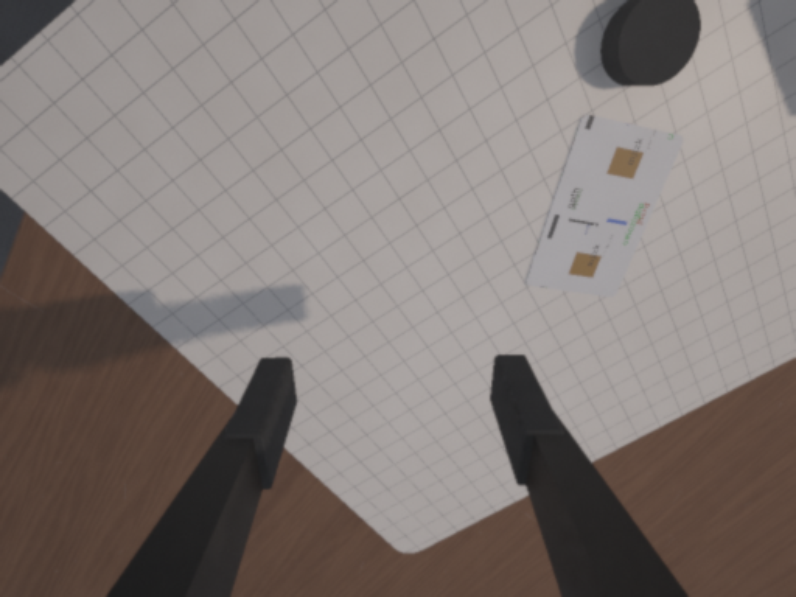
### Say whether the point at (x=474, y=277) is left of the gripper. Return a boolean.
False

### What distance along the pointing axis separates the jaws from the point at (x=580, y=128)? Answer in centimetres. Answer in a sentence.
Along the tool axis, the point at (x=580, y=128) sits beyond the tool tip by 9 cm.

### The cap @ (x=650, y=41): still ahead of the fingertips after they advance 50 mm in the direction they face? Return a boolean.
True

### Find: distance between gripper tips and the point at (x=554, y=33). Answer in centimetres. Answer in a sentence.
Distance from the claw tips to the point at (x=554, y=33) is estimated at 16 cm.

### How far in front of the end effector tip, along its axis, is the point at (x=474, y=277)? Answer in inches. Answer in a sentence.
The axial distance from the jaws to the point at (x=474, y=277) is 4 in.

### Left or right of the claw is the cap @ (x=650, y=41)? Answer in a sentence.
Horizontally, the cap @ (x=650, y=41) is offset from the gripper to the right.

